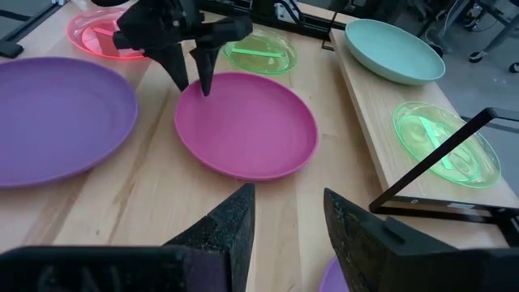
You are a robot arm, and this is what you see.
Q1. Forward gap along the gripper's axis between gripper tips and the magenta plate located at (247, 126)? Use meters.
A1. 0.259 meters

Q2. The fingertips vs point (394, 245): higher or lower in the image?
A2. Higher

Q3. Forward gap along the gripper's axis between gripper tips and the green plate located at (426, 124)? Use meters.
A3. 0.290 meters

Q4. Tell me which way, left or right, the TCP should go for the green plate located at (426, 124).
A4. Right

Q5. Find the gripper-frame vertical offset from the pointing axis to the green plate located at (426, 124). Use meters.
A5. Down by 0.050 meters

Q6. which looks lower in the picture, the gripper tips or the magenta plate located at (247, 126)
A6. The gripper tips

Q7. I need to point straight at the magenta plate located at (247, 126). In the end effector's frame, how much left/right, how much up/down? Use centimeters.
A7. Left by 2.9 centimeters, down by 4.6 centimeters

